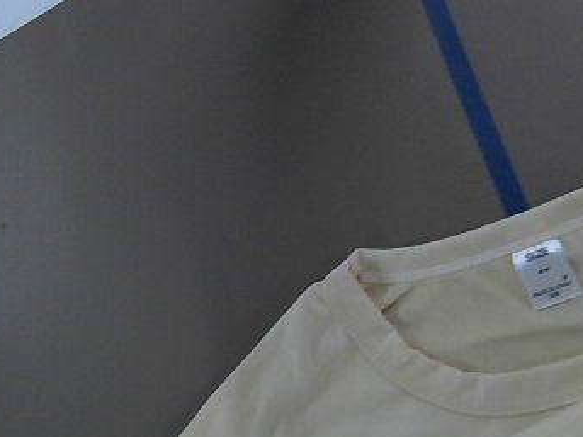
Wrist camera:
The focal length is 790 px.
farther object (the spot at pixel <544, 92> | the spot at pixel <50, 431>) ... The spot at pixel <50, 431>.
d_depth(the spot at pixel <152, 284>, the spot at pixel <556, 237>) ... 80 mm.
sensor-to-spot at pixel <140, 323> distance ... 416 mm.
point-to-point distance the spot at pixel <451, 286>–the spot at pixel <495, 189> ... 47 mm.
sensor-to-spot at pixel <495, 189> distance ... 352 mm.
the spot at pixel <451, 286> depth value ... 351 mm.
